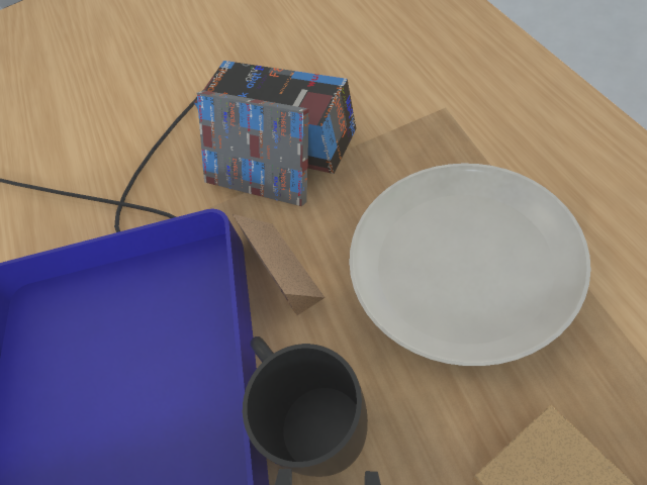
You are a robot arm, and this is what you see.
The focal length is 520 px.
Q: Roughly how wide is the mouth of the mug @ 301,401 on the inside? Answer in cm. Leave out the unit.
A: 6.8
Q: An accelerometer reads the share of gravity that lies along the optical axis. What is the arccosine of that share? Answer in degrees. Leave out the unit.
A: 33
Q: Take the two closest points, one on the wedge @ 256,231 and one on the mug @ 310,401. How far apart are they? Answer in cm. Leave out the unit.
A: 3.9
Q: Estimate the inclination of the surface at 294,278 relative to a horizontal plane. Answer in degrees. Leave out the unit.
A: 57
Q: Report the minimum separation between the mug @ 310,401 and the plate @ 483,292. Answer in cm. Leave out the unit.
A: 4.4
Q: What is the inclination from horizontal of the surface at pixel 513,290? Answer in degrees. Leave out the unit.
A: 0
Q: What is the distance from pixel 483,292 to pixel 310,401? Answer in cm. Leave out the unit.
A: 15.6
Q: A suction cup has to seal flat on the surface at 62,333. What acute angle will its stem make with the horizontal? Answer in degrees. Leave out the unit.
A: 90
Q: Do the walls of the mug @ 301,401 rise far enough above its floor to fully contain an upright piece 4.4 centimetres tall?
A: Yes
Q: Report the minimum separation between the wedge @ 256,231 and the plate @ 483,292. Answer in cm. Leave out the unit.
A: 3.2
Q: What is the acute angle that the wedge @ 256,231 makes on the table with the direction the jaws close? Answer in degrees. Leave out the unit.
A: 57
